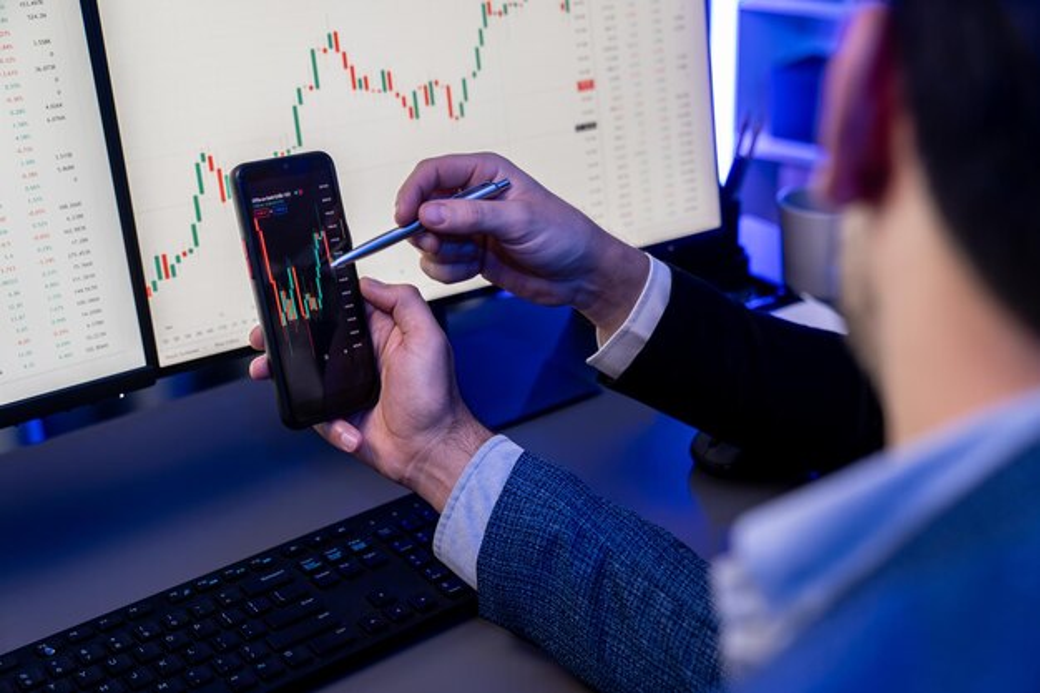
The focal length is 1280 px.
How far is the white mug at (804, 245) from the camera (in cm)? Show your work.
Edges: (806, 186), (815, 298)
Physical size ≈ 10.8 cm
Apparent size = √((815 − 806)² + (298 − 186)²) = 112 px
Distance = focal length × physical size / apparent size = 1280 × 10.8 / 112 = 123.4 cm
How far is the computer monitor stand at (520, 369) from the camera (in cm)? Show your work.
Edges: (455, 371), (592, 334)
Physical size ≈ 12.4 cm
Apparent size = √((592 − 455)² + (371 − 334)²) = 142 px
Distance = focal length × physical size / apparent size = 1280 × 12.4 / 142 = 111.8 cm
